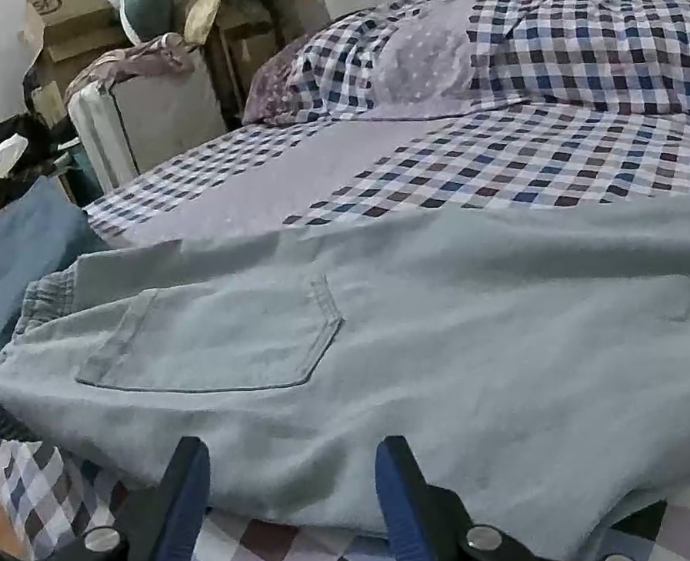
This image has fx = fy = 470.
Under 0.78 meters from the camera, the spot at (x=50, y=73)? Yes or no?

no

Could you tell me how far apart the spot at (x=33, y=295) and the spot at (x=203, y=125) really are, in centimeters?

121.5 centimeters

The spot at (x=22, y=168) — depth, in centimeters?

143.7 centimeters

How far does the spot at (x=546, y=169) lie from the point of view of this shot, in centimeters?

55.3 centimeters

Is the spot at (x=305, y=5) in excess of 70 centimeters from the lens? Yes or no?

yes

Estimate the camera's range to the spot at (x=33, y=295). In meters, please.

0.359 meters

